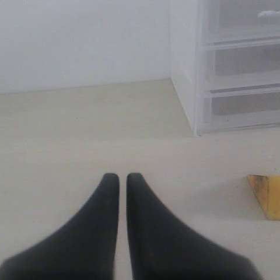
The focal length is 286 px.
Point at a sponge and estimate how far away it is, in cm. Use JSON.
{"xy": [278, 196], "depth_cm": 31.2}
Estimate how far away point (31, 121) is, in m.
0.576
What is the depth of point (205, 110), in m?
0.456
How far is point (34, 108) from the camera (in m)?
0.624
